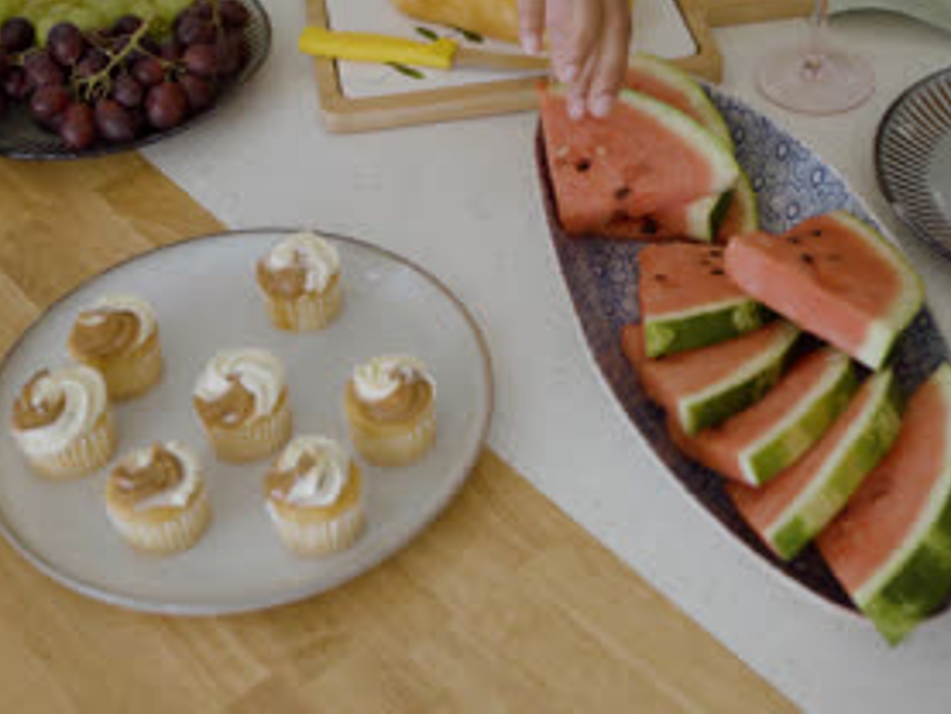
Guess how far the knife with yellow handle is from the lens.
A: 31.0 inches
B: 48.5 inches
B
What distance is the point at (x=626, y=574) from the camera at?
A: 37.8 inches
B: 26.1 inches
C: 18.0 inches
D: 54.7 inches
A
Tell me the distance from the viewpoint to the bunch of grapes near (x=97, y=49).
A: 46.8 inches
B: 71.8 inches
A
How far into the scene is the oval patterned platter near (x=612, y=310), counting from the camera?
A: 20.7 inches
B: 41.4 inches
B
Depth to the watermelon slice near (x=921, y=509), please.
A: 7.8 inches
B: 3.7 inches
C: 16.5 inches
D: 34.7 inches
D
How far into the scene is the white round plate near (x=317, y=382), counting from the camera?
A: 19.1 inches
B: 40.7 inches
B
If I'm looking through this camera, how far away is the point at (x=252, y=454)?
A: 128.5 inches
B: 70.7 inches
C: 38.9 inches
C
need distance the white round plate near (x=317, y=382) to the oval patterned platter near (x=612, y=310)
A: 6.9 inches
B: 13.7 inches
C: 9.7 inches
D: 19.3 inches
A
